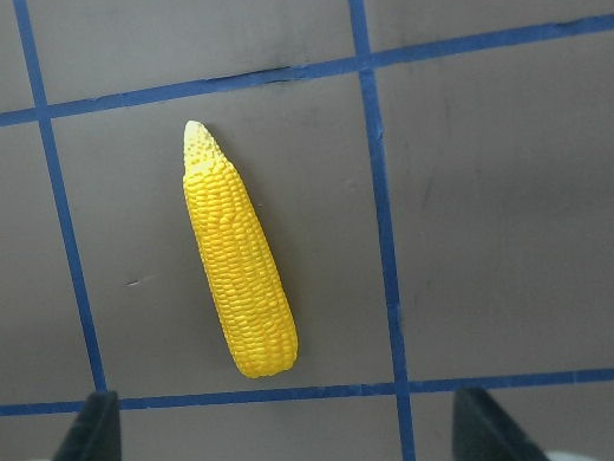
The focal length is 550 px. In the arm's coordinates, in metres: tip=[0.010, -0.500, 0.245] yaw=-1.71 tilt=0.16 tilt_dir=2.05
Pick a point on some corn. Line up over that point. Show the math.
Corn: at (234, 251)
Where the gripper would land: (298, 218)
Gap right in the picture ≈ -0.042 m
Gap up in the picture ≈ -0.013 m
Picture right, in the arm's axes = (cos(yaw), sin(yaw)) = (cos(-1.71), sin(-1.71)) = (-0.139, -0.990)
Picture up, in the arm's axes = (-sin(yaw), cos(yaw)) = (0.990, -0.139)
Move = gap right * picture right + gap up * picture up = -0.042 * (-0.139, -0.990) + (-0.013) * (0.990, -0.139) = (-0.007, 0.043) m
Target = tip + move = (0.010, -0.500) + (-0.007, 0.043) = (0.003, -0.457) m
Length of the move = sqrt((-0.007)^2 + 0.043^2) = 0.044 m
Lined up before moving (within 0.02 m)? 0.044 >= 0.02, so no
